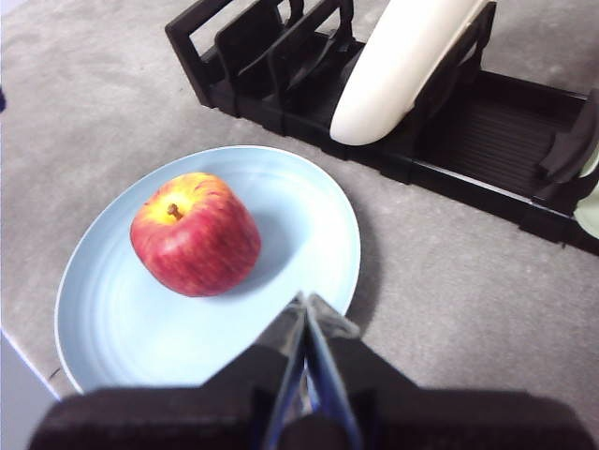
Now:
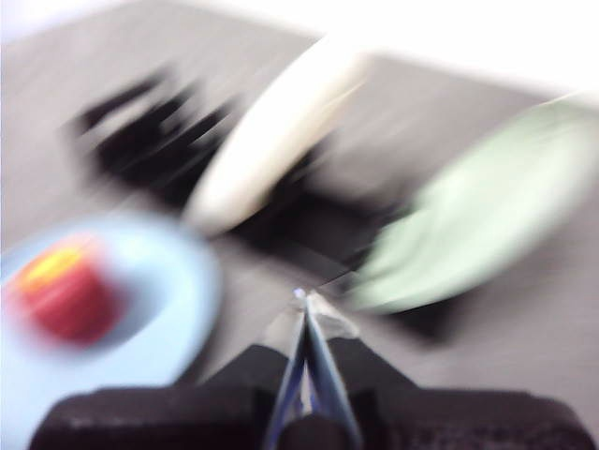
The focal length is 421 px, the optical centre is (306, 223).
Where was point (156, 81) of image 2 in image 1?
out of view
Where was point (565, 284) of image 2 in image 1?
out of view
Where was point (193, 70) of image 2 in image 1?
out of view
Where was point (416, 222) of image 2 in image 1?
out of view
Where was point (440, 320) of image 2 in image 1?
out of view
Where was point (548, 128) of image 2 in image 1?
out of view
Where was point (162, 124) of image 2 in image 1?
[279, 13]
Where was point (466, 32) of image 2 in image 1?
out of view
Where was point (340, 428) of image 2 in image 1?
on the gripper
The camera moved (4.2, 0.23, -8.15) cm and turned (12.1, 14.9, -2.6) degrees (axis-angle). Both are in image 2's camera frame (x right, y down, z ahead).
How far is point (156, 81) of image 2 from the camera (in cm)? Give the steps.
Match in image 1: out of view, so can't triangulate
Depth ≈ 48.6 cm
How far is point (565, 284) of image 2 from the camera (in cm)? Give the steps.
Match in image 1: out of view, so can't triangulate
Depth ≈ 38.6 cm
